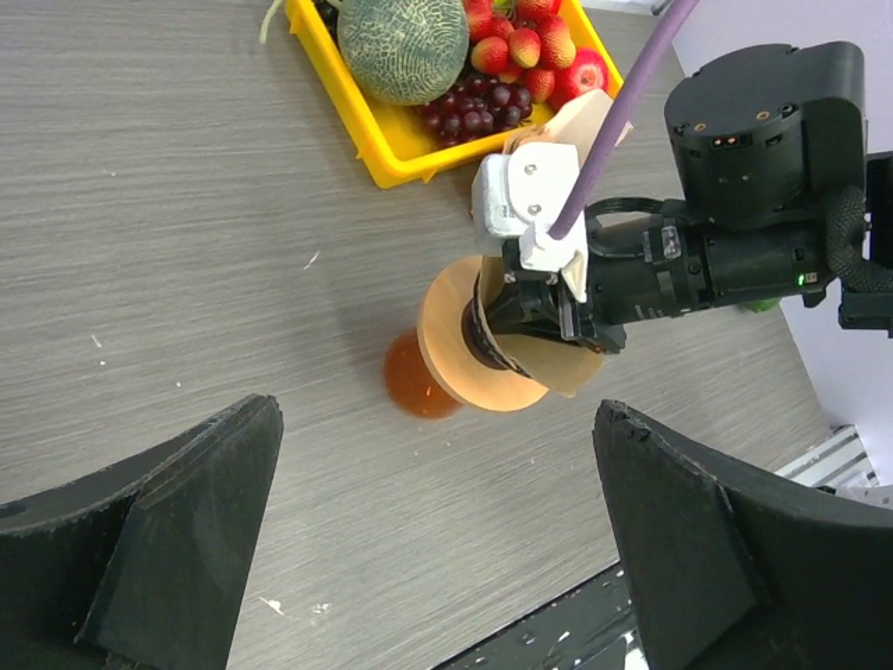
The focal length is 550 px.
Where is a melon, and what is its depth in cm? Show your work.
Pixel: (402, 46)
Edges: (341, 53), (466, 53)
Span in the image = 466 − 341 = 125 px
Physical span ≈ 11.4 cm
Distance from the camera = focal length × physical span / span in the image = 550 × 11.4 / 125 = 50.2 cm
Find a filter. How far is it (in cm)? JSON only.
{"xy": [579, 369], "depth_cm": 36.9}
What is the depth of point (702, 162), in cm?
22.5
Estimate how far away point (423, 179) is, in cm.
58.0
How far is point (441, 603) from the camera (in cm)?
47.9
